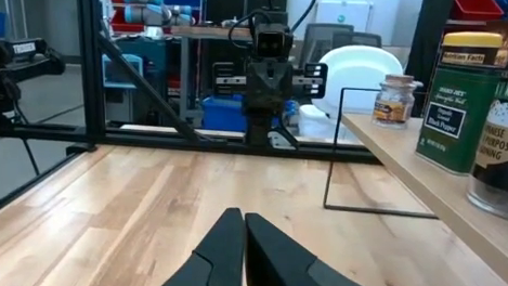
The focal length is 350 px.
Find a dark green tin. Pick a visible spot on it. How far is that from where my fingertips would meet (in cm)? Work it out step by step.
Where the fingertips would meet: pixel (244, 226), depth: about 10.9 cm
Dark green tin: pixel (463, 88), depth: about 26.7 cm
Forward = object depth - fingertip depth = 26.7 - 10.9 = 15.8 cm
Right of the fingertips: about 18.3 cm
Down from the fingertips: about -7.9 cm
Distance = sqrt(forward^2 + right^2 + down^2) = sqrt(15.8^2 + 18.3^2 + (-7.9)^2) = 25.4 cm
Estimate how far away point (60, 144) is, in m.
0.816
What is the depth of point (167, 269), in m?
0.384
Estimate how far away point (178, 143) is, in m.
0.778
